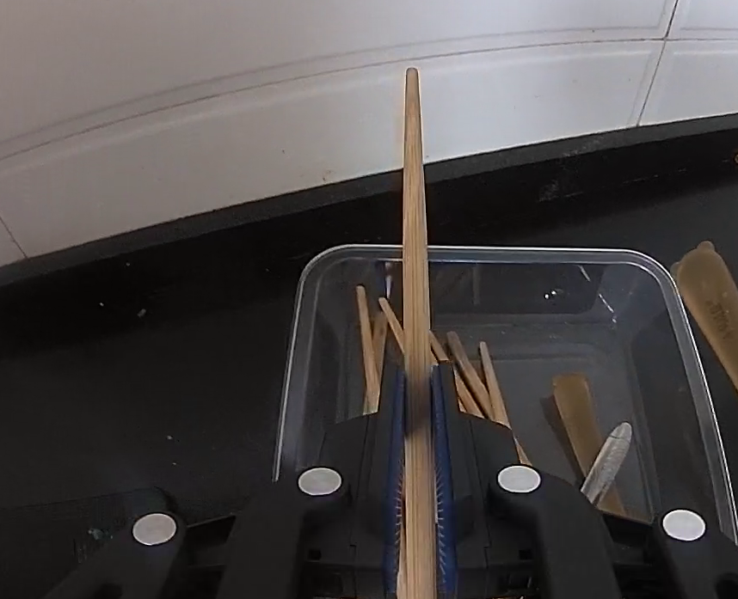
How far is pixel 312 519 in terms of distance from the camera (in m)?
0.075

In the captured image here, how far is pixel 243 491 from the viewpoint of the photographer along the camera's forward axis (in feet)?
0.861

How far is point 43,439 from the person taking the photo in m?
0.279

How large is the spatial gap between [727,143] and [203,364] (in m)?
0.473

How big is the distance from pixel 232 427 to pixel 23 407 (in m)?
0.151

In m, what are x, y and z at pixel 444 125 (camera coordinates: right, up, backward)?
(0.048, 0.113, -0.329)

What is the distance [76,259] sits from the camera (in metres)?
0.318

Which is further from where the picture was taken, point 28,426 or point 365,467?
point 28,426

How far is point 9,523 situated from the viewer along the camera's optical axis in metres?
0.243

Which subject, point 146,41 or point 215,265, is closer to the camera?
point 146,41

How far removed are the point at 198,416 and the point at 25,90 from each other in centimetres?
20.7

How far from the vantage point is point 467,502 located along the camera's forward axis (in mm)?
79

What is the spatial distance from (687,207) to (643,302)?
0.157 metres

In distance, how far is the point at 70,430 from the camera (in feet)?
0.927

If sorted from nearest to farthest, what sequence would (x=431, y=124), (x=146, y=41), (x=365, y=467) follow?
1. (x=365, y=467)
2. (x=146, y=41)
3. (x=431, y=124)

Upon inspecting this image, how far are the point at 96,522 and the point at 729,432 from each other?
37.5 cm

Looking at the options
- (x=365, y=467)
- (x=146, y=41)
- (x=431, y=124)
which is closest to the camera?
(x=365, y=467)

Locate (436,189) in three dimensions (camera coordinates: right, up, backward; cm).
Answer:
(4.5, 7.4, -34.9)

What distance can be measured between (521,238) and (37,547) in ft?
1.232

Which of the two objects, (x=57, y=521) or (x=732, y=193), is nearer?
(x=57, y=521)

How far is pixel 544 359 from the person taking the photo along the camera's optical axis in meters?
0.300

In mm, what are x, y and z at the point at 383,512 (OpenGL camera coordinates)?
(2, -34, -79)

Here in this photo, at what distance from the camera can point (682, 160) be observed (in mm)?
394
